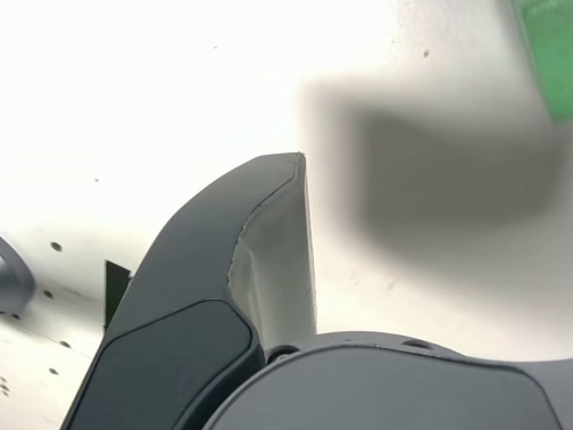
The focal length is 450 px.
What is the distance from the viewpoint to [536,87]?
0.173 metres

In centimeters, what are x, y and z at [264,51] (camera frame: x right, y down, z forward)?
(-1.0, -7.3, 19.7)

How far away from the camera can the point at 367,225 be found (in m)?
0.238

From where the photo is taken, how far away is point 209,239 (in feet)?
0.289

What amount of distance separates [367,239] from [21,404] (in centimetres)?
52.2

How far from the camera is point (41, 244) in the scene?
0.337 meters

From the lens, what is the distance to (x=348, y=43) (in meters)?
0.184

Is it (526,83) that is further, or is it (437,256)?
(437,256)

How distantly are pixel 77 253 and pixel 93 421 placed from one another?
29.6 centimetres

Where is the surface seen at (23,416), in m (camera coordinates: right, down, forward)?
(-0.329, 0.252, 0.571)

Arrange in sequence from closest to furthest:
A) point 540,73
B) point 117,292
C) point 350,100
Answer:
point 540,73 < point 350,100 < point 117,292

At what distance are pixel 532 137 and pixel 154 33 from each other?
17.8 centimetres

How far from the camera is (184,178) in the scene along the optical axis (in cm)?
25.6

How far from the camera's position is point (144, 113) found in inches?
9.34

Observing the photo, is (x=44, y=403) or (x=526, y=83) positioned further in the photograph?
(x=44, y=403)

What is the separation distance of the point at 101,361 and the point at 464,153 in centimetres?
17.6

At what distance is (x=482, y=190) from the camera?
206 mm

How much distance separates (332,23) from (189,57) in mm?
72

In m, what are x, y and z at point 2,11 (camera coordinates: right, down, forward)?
(-0.145, -0.104, 0.226)

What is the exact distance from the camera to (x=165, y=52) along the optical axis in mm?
212

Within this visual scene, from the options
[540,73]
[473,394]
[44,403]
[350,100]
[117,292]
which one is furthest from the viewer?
[44,403]

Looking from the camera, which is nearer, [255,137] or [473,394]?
[473,394]

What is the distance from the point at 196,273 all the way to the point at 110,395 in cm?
2.4
